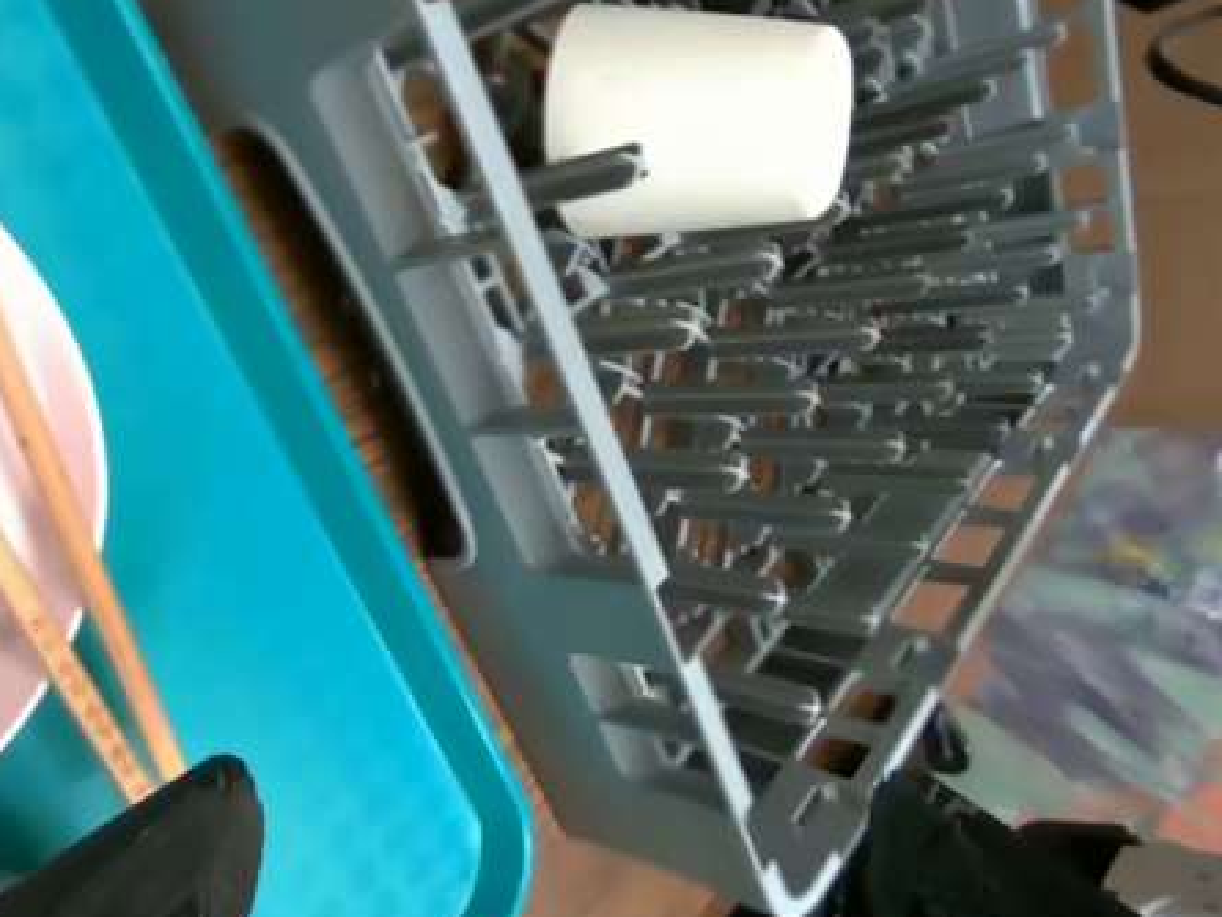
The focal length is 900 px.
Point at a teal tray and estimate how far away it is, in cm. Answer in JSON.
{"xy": [306, 668], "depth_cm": 29.0}
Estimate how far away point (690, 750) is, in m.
0.318
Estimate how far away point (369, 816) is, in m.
0.310
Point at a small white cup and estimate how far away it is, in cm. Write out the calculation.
Position in the image: (720, 89)
Opposite edges: (545, 122), (849, 122)
Size in the image = 849 - 545 = 304 px
Actual size ≈ 9.4 cm
Distance = focal length × actual size / size in the image = 900 × 9.4 / 304 = 27.8 cm
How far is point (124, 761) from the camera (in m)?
0.223
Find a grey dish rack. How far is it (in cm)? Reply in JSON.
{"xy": [734, 407], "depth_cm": 35.2}
